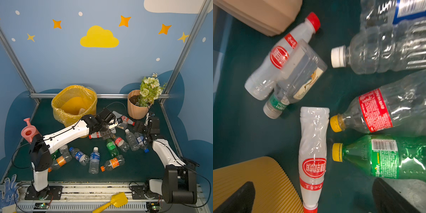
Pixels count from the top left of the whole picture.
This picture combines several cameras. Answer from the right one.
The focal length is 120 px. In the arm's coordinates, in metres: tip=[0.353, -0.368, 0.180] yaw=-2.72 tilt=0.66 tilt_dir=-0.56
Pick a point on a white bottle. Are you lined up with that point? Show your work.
White bottle: pixel (313, 140)
Spot straight below the gripper: (337, 152)
Gap right in the image ~ -0.040 m
Gap up in the image ~ 0.019 m
Image right, in the arm's axes = (cos(yaw), sin(yaw)) = (cos(-2.72), sin(-2.72)) = (-0.912, -0.409)
Image up, in the arm's axes = (-sin(yaw), cos(yaw)) = (0.409, -0.912)
Move = gap right * image right + gap up * image up = -0.040 * (-0.912, -0.409) + 0.019 * (0.409, -0.912) = (0.044, -0.001) m
Goal = tip + move = (0.353, -0.368) + (0.044, -0.001) = (0.397, -0.369) m
Length of the move = sqrt(0.044**2 + (-0.001)**2) = 0.044 m
Lined up (within 0.02 m)? 0.044 >= 0.02, so no
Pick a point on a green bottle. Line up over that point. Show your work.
Green bottle: pixel (401, 160)
Spot straight below the gripper: (337, 152)
Gap right in the image ~ 0.089 m
Gap up in the image ~ 0.000 m
Image right, in the arm's axes = (cos(yaw), sin(yaw)) = (cos(-2.72), sin(-2.72)) = (-0.912, -0.409)
Image up, in the arm's axes = (-sin(yaw), cos(yaw)) = (0.409, -0.912)
Move = gap right * image right + gap up * image up = 0.089 * (-0.912, -0.409) + 0.000 * (0.409, -0.912) = (-0.081, -0.036) m
Goal = tip + move = (0.353, -0.368) + (-0.081, -0.036) = (0.272, -0.404) m
Length of the move = sqrt((-0.081)**2 + (-0.036)**2) = 0.089 m
Lined up to begin with (within 0.02 m)? 0.089 >= 0.02, so no
